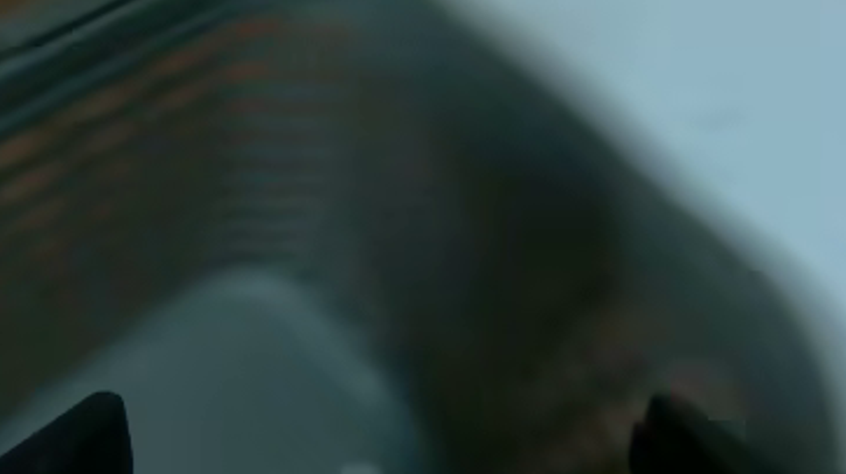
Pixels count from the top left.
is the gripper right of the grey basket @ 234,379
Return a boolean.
True
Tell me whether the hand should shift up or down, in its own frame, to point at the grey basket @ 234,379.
Down
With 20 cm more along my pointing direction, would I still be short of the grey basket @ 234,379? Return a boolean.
True
